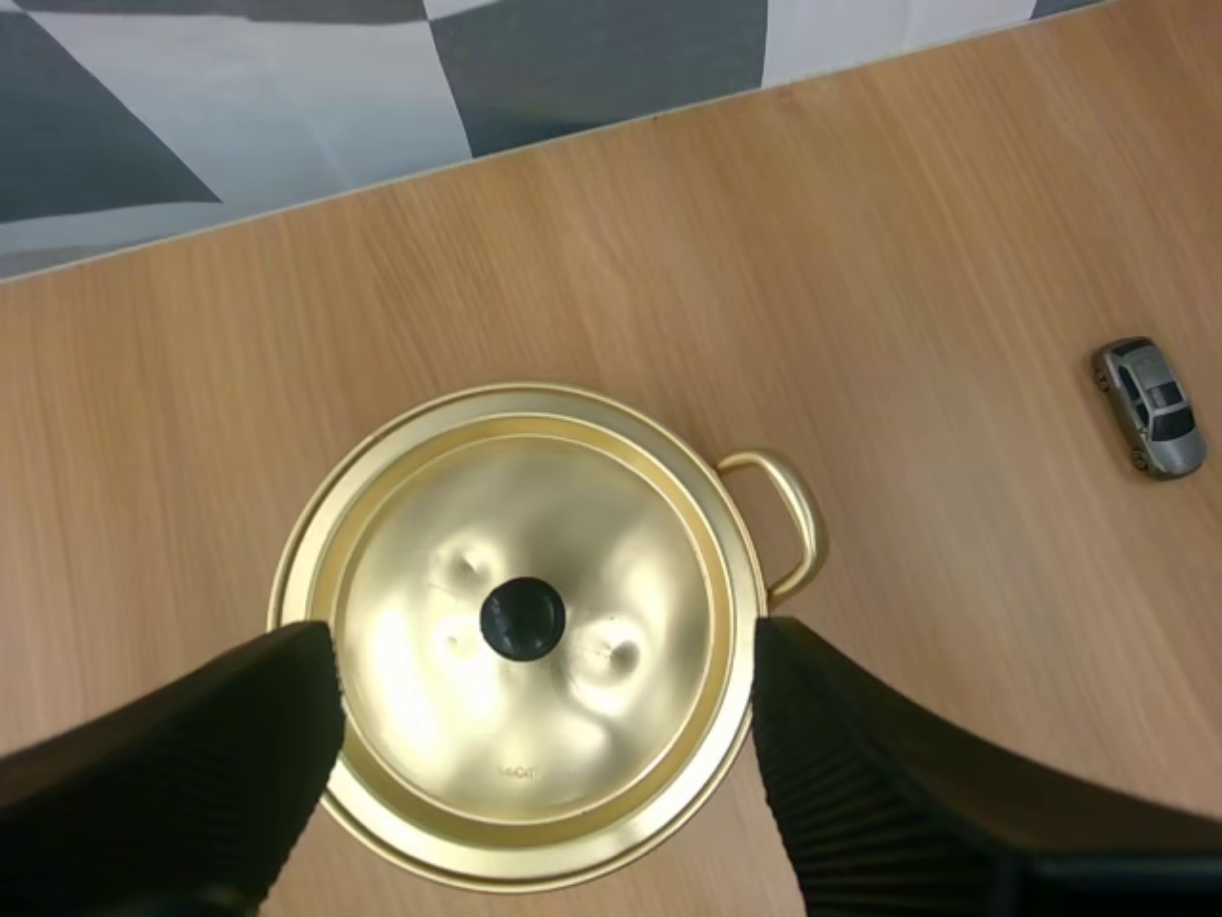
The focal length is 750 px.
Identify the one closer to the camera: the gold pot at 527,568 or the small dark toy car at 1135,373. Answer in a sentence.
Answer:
Checking the gold pot at 527,568 against the small dark toy car at 1135,373, the one with less depth is the gold pot.
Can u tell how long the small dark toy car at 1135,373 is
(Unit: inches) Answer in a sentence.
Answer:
Tip to tip, the small dark toy car at 1135,373 measures about 2.6 in.
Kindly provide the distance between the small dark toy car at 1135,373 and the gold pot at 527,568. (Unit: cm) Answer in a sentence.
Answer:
The gold pot at 527,568 lies at a distance from the small dark toy car at 1135,373 of about 28.6 cm.
